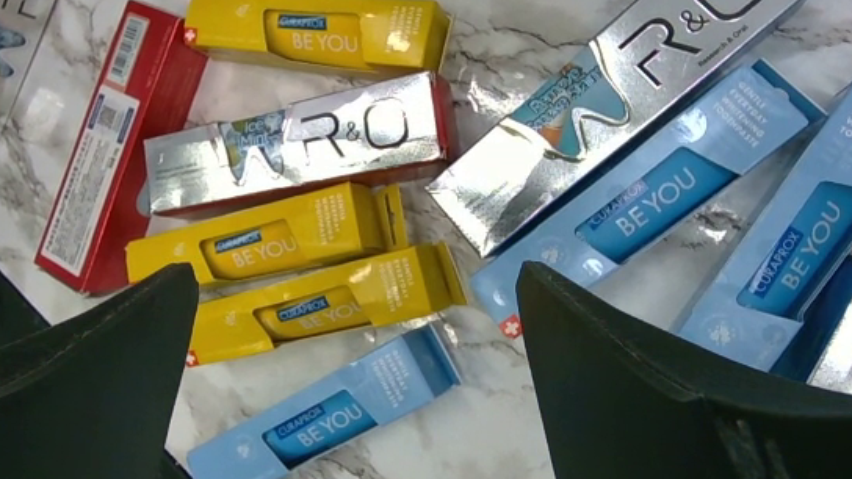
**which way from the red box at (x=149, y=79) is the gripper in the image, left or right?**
right

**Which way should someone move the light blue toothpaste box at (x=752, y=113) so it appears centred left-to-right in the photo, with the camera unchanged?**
left

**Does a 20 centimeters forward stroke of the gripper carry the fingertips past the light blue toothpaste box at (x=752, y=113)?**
yep

